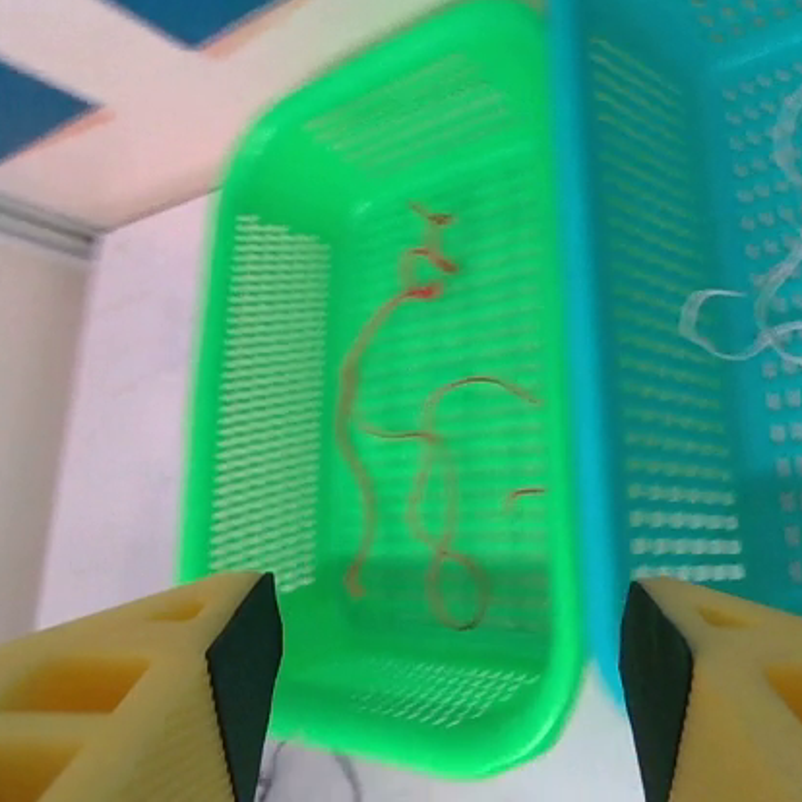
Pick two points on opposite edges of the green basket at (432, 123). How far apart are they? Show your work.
Real size ~ 37.5 cm
Edge pixels: (352, 60), (391, 762)
Size in the image = sqrt((391 - 352)**2 + (762 - 60)**2) = 703 px
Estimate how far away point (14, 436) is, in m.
0.787
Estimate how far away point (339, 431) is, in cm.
51.9
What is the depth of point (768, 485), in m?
0.342
